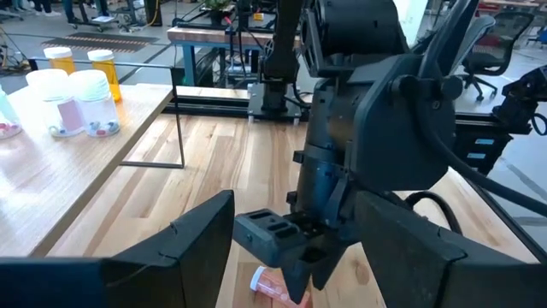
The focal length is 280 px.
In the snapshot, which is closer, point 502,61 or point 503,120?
point 503,120

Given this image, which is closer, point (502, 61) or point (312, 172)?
point (312, 172)

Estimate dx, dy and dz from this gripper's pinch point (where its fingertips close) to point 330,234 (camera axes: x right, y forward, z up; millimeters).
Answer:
(31, 96, -39)

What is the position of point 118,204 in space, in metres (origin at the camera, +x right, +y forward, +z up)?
(-0.235, 0.412, -0.072)

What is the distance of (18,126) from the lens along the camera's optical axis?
11.24 inches

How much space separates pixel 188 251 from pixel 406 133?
0.14 meters

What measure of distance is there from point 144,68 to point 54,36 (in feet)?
6.13

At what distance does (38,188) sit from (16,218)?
32 mm

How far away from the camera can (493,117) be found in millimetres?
720

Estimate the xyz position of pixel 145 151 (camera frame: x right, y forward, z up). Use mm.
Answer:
(-250, 533, 10)

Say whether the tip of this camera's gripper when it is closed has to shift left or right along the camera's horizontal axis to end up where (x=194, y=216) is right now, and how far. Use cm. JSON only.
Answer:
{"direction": "left", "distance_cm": 3.3}

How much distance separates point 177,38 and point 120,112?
54.82 inches

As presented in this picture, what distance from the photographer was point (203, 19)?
1.74 meters

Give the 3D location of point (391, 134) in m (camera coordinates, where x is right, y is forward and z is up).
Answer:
(0.065, 0.156, 0.012)

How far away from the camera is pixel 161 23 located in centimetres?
479.5

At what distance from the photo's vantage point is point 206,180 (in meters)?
0.47

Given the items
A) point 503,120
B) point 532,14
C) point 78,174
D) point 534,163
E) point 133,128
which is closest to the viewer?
point 78,174

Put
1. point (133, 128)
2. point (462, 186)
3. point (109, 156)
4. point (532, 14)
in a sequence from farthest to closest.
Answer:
point (532, 14)
point (462, 186)
point (133, 128)
point (109, 156)

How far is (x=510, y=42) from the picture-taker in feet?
10.59

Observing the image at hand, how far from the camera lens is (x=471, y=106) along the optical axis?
3.10m

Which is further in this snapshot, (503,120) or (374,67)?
(503,120)

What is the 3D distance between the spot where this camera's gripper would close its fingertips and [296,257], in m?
0.09

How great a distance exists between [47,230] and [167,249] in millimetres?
190

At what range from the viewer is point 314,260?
20.0cm

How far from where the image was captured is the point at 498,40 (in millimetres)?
3278

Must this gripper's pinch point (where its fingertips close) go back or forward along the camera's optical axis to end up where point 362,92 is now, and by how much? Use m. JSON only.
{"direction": "forward", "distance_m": 0.062}

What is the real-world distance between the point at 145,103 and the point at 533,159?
10.147ft
